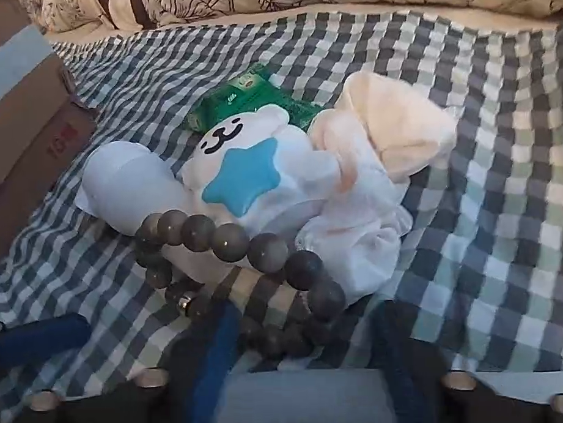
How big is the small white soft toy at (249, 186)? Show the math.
Actual size ≈ 4.1 cm
Edges: (216, 223), (302, 130)
Apparent size = √((302 - 216)² + (223 - 130)²) = 127 px
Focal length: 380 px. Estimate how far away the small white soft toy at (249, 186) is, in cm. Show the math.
Depth = focal length × actual size / apparent size = 380 × 4.1 / 127 = 12.3 cm
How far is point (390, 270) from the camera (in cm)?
12.6
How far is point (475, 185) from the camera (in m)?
0.143
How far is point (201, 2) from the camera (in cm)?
32.6
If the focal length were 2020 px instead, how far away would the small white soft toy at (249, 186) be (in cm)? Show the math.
Depth = focal length × actual size / apparent size = 2020 × 4.1 / 127 = 65.2 cm
